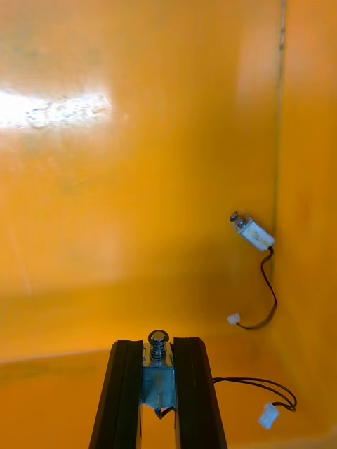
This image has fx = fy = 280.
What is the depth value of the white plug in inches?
5.6
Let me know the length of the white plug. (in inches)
0.5
